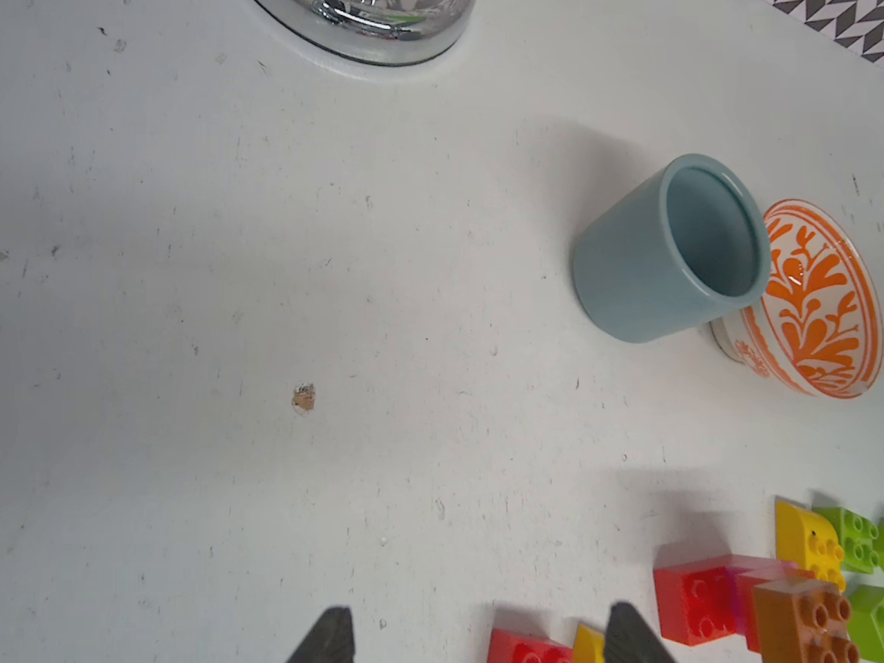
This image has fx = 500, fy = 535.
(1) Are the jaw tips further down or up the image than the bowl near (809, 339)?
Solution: Down.
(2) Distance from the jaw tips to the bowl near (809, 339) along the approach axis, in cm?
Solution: 23.9 cm.
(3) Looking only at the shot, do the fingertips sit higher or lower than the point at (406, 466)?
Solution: Lower.
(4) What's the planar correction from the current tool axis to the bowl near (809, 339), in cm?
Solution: Right 23.6 cm / down 6.8 cm.
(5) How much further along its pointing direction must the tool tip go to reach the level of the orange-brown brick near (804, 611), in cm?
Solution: 7.7 cm.
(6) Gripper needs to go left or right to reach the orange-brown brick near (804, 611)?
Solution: Right.
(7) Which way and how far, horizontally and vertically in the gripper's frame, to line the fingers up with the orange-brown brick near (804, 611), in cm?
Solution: Right 14.5 cm / down 10.4 cm.
